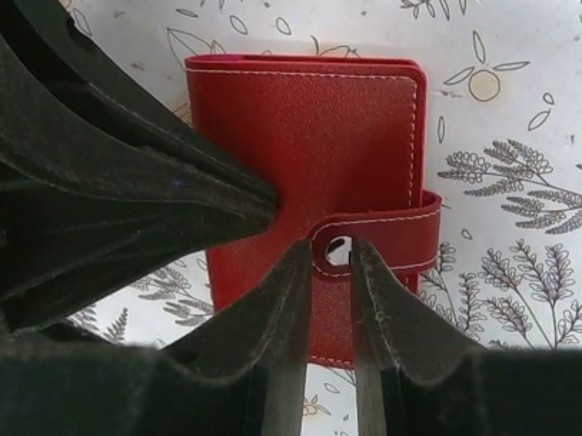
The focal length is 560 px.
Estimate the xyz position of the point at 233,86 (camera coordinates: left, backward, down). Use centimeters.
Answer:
(1.7, -16.8, -4.0)

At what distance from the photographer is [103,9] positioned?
196mm

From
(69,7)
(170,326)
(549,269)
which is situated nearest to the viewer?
(549,269)

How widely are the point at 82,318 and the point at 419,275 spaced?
0.527ft

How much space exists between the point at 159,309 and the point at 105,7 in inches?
4.77

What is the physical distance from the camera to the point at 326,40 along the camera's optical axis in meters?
0.171

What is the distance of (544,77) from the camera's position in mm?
153

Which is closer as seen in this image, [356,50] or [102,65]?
[102,65]

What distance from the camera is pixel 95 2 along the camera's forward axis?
0.642 feet

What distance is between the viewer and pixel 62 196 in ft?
0.416

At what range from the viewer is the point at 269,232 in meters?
0.186

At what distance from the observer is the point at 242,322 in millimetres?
92

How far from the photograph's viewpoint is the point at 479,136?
16.6 centimetres

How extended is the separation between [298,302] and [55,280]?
7.6cm

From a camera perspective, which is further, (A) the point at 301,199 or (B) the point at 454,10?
(A) the point at 301,199

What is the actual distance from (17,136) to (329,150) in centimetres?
9.3

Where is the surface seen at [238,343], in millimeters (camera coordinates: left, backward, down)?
(7, -83, 18)

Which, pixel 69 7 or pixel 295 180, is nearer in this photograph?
pixel 295 180

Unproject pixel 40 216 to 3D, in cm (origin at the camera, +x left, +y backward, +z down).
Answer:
(5.6, -13.0, -0.1)

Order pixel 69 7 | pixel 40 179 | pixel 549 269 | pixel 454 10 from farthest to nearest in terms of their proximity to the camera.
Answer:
pixel 69 7, pixel 549 269, pixel 454 10, pixel 40 179

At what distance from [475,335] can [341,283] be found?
0.174ft

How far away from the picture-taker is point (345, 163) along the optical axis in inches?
6.58

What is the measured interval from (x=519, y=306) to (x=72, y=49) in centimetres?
15.3
